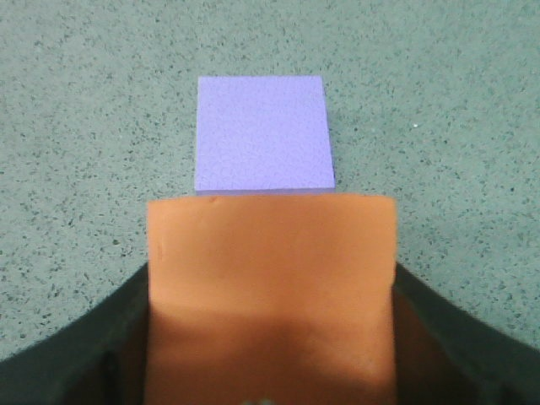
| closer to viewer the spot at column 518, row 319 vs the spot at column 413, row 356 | The spot at column 413, row 356 |
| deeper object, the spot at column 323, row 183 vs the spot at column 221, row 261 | The spot at column 323, row 183 |
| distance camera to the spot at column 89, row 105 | 263 mm |
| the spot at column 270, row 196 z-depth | 91 mm |
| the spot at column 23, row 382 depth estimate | 61 mm |
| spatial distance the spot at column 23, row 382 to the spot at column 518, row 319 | 227 mm |
